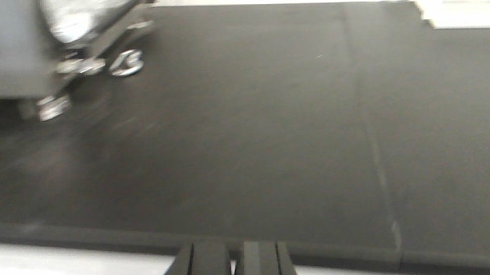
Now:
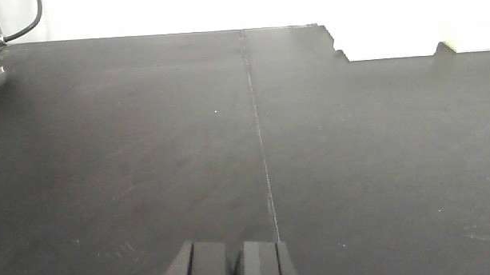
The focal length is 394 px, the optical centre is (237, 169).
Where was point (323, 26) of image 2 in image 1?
[413, 2]
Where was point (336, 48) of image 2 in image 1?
[423, 18]
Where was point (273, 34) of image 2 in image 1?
[368, 7]
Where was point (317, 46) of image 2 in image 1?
[407, 17]
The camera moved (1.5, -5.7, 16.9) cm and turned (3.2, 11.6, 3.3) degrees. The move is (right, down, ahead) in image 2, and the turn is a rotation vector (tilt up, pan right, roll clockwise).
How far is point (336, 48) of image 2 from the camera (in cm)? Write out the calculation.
In image 1: (423, 18)
Lens distortion: small
With the camera's turn undone = (423, 18) rotated by (-3.2, -11.6, -3.3) degrees = (323, 45)
Shift in x = 323 − 336 = -13 px
Pixels from centre = 323 − 237 = 86 px
Depth = (focal length × move right − pixels from centre × move ahead) ÷ shift = (394 × 1.5 − 86 × 16.9) ÷ (-13) = (591 − 1453.4) ÷ (-13) = -862.4 ÷ (-13) = 66.3 cm
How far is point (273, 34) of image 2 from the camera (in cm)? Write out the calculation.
In image 1: (368, 7)
Lens distortion: small
With the camera's turn undone = (368, 7) rotated by (-3.2, -11.6, -3.3) degrees = (274, 34)
Shift in x = 274 − 273 = 1 px, too small to triangulate
Estimated depth ≈ 74.9 cm
